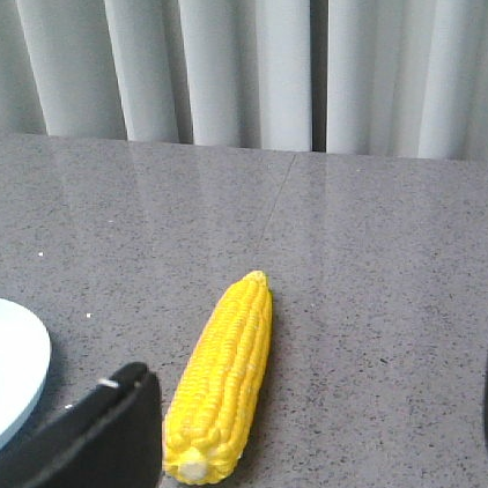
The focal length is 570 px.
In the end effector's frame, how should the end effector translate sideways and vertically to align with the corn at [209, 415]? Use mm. The sideways and vertical offset from the gripper's axis to the corn at [209, 415] is 61 mm to the left and 123 mm down.
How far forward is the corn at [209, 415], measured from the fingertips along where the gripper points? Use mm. Still 156 mm.
